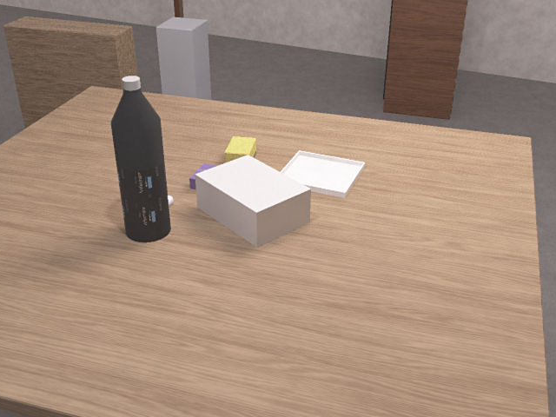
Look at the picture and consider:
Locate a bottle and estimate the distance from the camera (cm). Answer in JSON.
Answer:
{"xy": [141, 165], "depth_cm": 117.9}

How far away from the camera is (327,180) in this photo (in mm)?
1473

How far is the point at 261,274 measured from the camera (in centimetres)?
117.7

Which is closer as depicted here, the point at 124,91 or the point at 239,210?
the point at 124,91

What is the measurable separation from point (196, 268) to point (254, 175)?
242 mm

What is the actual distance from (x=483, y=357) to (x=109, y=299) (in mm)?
610

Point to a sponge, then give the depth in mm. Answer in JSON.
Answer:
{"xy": [240, 148], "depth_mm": 1531}

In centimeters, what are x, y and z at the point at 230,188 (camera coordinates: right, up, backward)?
(-9.2, 3.8, -128.3)

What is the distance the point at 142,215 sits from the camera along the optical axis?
1.23 metres

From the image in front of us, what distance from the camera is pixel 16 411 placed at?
36.73 inches

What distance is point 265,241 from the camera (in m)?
1.26

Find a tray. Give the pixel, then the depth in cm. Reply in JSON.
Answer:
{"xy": [324, 173], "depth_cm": 150.2}

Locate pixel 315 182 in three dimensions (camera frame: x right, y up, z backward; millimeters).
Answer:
(84, 59, -1466)

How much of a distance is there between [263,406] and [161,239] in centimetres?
46.5

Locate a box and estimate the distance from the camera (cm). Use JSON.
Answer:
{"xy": [253, 200], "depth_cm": 124.5}

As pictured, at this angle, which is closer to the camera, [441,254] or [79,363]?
[79,363]

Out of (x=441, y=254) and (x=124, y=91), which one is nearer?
(x=124, y=91)

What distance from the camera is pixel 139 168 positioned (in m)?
1.18

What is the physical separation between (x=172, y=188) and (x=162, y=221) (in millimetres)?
203

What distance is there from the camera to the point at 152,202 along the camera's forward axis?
48.18 inches

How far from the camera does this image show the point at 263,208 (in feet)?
4.00
